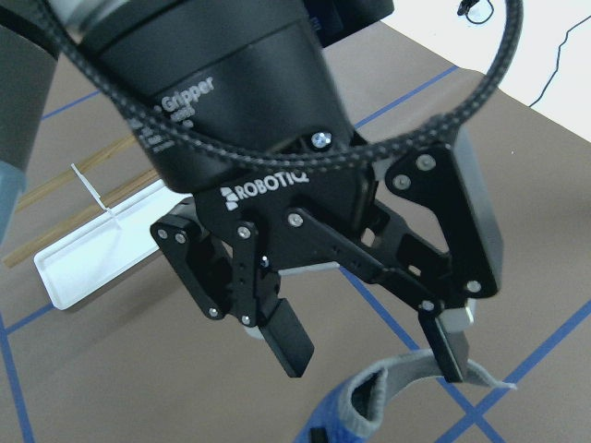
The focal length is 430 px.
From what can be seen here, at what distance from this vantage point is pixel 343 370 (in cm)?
46.8

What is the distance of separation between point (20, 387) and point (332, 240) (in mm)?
516

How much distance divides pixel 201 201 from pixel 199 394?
1.204 feet

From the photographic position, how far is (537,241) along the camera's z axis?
1.738 ft

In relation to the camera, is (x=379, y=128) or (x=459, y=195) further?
(x=379, y=128)

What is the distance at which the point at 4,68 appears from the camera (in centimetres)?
16.8

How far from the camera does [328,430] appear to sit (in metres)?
0.21

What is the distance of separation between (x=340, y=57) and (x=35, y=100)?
695mm

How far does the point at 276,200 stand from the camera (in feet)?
0.53

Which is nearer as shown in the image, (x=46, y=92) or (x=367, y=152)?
(x=367, y=152)

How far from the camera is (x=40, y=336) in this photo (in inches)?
21.17

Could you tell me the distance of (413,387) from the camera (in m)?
0.45

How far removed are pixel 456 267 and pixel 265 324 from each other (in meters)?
0.09

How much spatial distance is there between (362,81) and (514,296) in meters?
0.44

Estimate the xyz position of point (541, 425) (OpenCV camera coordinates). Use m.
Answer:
(0.239, 0.200, 0.414)

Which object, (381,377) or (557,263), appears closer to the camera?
(381,377)

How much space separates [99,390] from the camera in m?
0.49

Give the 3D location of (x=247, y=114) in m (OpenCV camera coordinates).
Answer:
(-0.015, -0.033, 0.135)

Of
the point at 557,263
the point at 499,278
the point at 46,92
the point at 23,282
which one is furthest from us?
the point at 23,282

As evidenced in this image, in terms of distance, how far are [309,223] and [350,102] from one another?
1.987 ft

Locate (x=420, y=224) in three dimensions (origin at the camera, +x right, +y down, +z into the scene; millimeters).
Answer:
(164, 6, 565)

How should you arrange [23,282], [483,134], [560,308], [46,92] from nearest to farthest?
[46,92]
[560,308]
[23,282]
[483,134]

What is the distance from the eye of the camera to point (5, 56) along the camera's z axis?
0.17 metres
